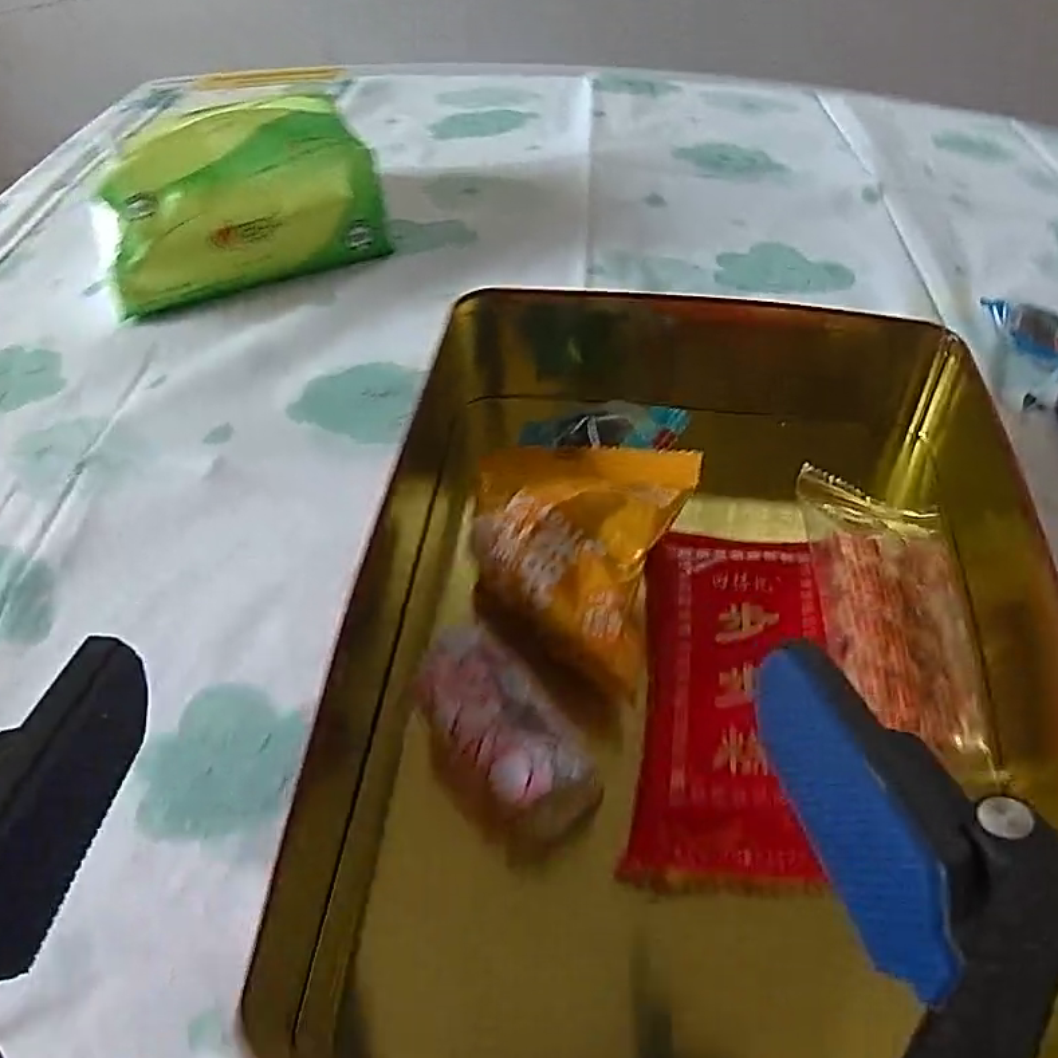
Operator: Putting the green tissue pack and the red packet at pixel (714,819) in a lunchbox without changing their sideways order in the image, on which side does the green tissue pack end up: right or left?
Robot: left
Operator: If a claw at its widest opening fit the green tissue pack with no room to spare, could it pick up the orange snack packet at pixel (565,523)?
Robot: yes
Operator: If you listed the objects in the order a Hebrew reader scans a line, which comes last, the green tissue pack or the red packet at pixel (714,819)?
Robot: the green tissue pack
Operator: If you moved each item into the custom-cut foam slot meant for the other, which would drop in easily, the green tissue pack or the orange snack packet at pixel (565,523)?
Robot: the orange snack packet
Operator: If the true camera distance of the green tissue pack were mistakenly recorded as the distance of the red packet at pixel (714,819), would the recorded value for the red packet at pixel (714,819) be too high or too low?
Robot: too high
